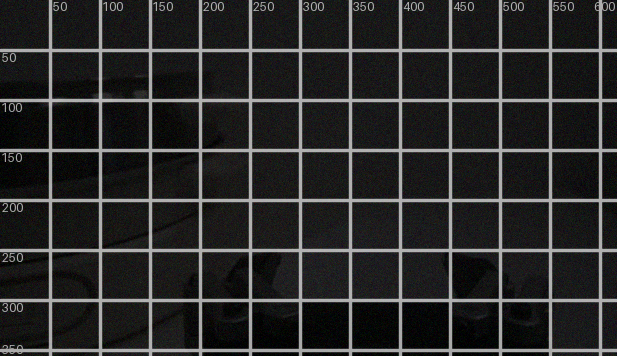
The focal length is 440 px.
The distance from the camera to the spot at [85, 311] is 36.8 cm.
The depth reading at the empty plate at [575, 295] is 36.6 cm.
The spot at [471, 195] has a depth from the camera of 70.3 cm.
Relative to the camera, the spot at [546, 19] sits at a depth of 64.1 cm.
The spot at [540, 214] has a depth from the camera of 59.9 cm.
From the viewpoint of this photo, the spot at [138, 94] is 35.9 cm away.
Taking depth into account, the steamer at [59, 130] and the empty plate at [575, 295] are 43.5 cm apart.
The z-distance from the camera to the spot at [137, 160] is 36.4 cm.
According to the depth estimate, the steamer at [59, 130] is 33.2 cm from the camera.
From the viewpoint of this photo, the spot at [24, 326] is 35.9 cm away.
